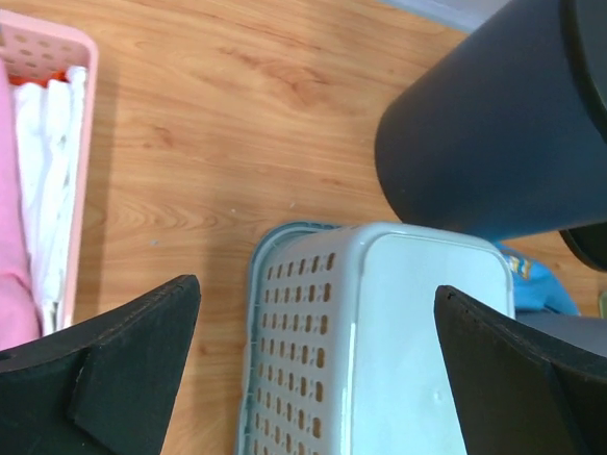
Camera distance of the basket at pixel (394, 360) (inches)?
Approximately 10.3in.
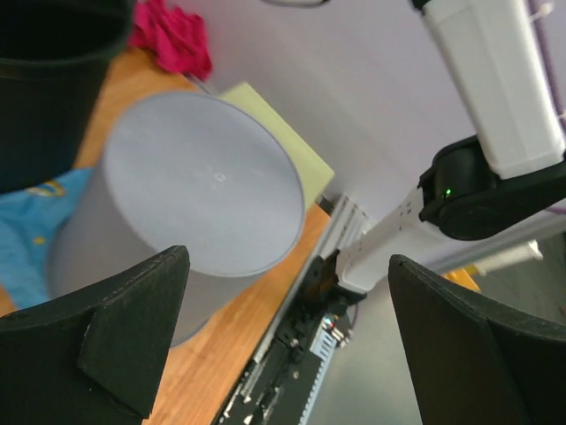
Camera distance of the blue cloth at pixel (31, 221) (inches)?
Approximately 17.5in.
